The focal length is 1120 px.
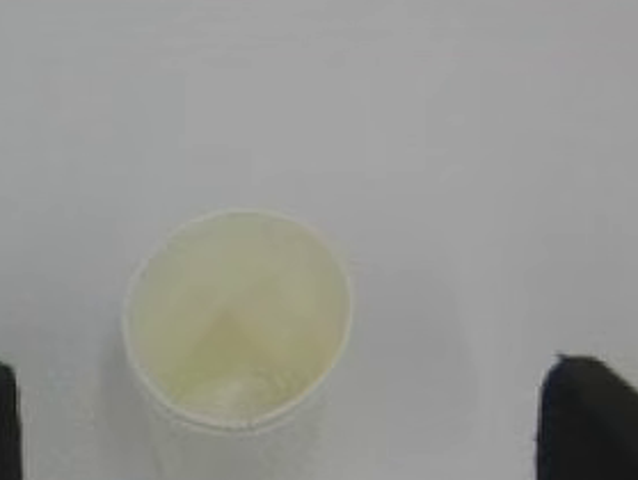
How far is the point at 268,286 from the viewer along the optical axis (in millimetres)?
374

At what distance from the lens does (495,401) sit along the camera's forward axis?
0.42 m

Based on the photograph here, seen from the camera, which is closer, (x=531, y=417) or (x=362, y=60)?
(x=531, y=417)

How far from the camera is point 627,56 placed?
21.32 inches

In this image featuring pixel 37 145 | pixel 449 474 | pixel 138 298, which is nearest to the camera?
pixel 138 298

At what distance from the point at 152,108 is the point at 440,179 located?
133 millimetres

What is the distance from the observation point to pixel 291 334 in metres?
0.38

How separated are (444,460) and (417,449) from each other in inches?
0.39

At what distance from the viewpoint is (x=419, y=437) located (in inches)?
16.04

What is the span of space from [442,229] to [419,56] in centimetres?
10.7

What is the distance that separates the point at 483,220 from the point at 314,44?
5.06 inches

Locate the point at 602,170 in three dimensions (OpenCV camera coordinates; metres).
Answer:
(0.122, -0.031, 0.493)

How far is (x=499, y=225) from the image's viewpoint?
1.546 feet

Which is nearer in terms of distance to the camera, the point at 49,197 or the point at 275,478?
the point at 275,478

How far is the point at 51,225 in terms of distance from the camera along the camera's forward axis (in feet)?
1.50

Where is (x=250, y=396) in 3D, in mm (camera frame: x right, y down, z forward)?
(-25, 56, 409)

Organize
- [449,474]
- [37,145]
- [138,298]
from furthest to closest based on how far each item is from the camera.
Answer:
[37,145]
[449,474]
[138,298]

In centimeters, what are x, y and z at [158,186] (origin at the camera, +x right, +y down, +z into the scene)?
(-6.8, -2.3, 47.4)

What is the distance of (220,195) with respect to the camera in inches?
18.59

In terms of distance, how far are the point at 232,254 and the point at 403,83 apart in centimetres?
18.8

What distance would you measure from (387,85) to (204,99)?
0.09 m

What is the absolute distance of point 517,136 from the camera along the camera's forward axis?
0.50 m

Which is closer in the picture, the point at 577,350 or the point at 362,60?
the point at 577,350
